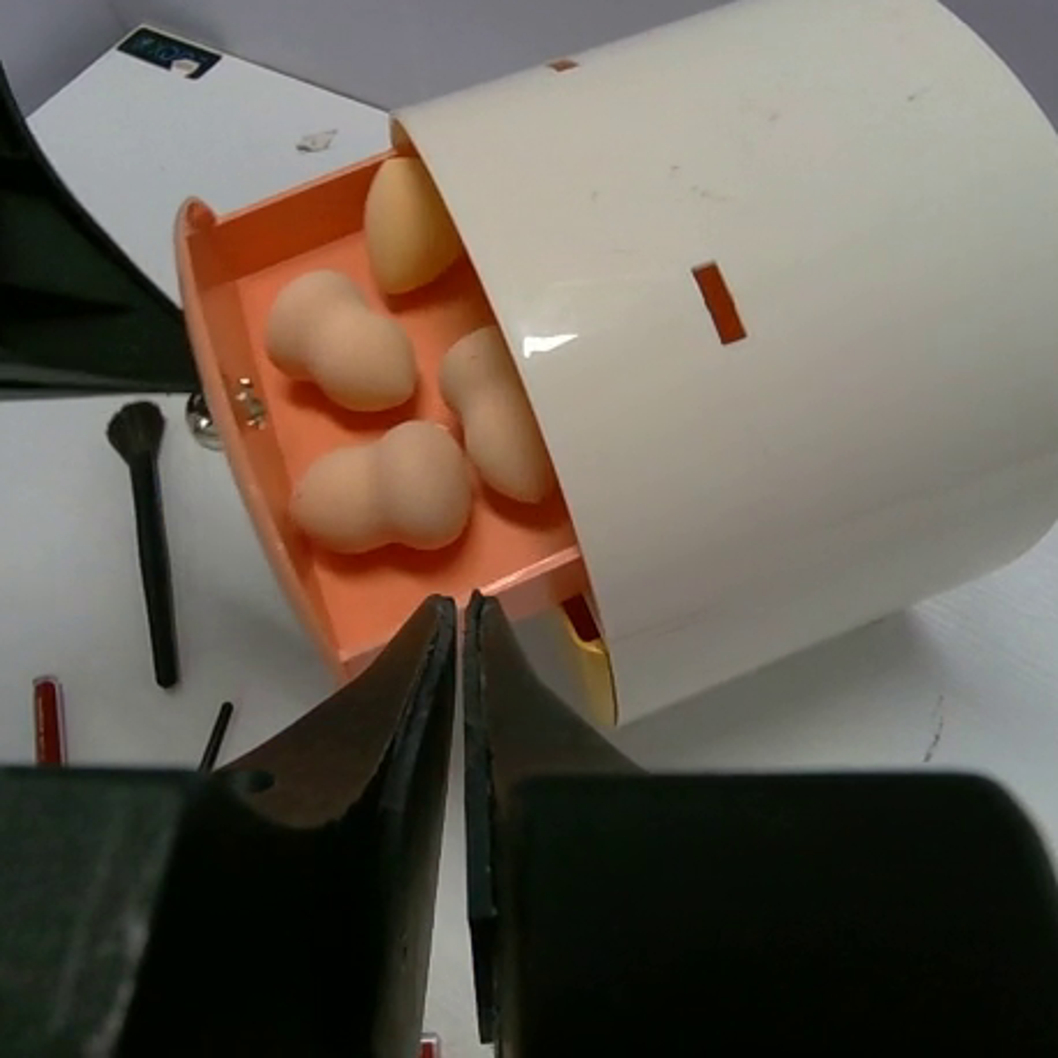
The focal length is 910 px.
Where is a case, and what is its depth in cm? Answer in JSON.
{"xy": [800, 296], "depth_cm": 24.3}
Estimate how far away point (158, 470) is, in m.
0.548
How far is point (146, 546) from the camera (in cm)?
51.1
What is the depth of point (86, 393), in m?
0.290
